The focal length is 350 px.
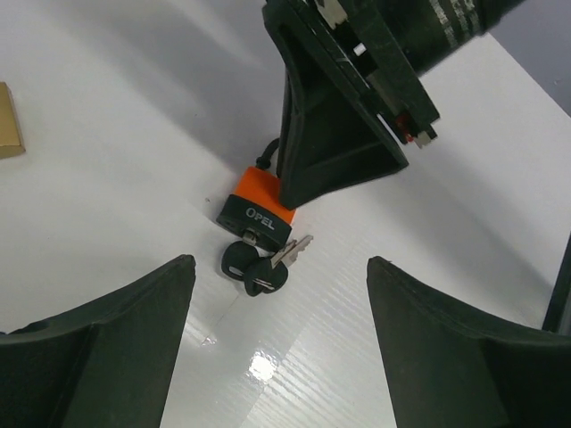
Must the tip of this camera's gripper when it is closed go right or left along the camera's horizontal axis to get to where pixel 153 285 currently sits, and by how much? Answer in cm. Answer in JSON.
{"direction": "left", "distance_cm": 3.7}

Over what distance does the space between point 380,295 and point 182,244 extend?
5.32 inches

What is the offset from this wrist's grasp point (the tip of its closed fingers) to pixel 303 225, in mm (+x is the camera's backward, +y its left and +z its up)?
(-101, -15, 14)

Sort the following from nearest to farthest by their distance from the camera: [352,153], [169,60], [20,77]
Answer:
[352,153]
[20,77]
[169,60]

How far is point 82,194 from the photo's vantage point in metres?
0.204

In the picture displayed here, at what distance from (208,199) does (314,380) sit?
0.138 metres

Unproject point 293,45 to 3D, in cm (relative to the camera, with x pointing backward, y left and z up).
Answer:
(-13.5, -0.2, 6.8)

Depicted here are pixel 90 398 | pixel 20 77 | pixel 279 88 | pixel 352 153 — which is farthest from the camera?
pixel 279 88

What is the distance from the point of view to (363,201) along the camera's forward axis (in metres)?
0.273

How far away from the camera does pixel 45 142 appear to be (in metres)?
0.204

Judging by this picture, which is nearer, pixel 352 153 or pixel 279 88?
pixel 352 153

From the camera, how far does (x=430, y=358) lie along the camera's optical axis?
8.5 cm

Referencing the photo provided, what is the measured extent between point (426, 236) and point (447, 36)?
0.585 ft

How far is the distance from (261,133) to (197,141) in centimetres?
4.8

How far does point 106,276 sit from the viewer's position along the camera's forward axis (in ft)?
0.651

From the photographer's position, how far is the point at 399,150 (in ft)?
0.562

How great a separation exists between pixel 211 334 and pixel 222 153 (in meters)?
0.120

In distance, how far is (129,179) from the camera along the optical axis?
21.6 centimetres

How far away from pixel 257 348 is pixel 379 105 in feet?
0.520

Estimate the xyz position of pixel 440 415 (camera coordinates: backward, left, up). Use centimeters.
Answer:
(-8.0, -3.6, -4.6)

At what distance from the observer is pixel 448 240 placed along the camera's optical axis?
11.58 inches

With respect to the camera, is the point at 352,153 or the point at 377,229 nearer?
the point at 352,153

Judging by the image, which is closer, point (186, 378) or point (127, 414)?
point (127, 414)

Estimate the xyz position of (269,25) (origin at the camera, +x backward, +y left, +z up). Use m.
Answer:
(-0.127, 0.007, 0.071)

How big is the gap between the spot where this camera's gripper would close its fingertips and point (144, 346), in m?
0.066

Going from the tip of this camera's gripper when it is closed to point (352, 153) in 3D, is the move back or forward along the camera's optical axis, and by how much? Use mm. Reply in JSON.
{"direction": "forward", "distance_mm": 32}

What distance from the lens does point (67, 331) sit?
0.069m
